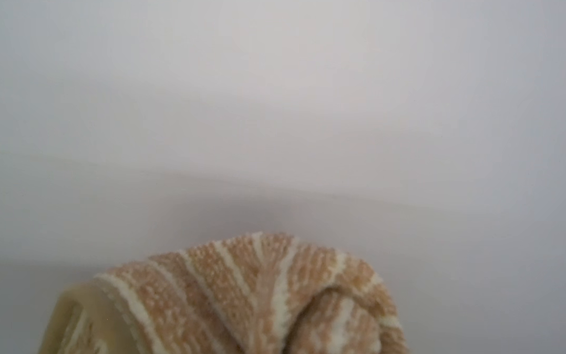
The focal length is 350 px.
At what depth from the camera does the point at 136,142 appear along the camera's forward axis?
258 mm

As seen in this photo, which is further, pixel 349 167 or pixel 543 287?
pixel 543 287

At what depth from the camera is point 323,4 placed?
0.712 ft

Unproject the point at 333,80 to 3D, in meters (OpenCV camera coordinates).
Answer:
(0.035, -0.062, 0.245)

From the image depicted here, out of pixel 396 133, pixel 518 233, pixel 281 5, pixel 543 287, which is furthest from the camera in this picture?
pixel 543 287

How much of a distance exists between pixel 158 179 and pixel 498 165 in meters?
0.273

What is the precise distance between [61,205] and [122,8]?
16.1 centimetres

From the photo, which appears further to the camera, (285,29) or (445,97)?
(445,97)

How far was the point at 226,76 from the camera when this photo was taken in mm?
237

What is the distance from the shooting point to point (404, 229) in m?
0.329

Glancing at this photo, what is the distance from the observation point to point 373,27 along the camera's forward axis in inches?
8.92

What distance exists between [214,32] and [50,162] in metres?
0.157

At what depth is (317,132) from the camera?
26.6 centimetres

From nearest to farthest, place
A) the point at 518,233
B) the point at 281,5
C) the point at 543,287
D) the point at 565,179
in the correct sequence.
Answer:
1. the point at 281,5
2. the point at 565,179
3. the point at 518,233
4. the point at 543,287

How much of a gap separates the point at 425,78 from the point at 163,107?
7.27 inches

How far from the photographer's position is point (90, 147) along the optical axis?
25.7 cm

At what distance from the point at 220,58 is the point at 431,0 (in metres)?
0.137

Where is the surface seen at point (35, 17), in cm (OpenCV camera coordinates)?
(-15.2, -9.1, 20.8)

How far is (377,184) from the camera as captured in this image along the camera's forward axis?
298mm

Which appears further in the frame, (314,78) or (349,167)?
(349,167)

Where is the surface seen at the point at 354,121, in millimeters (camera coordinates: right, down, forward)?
(53, -39, 264)

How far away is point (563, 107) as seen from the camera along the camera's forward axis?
26.6 cm

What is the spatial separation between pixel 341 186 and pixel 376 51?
10.6 centimetres
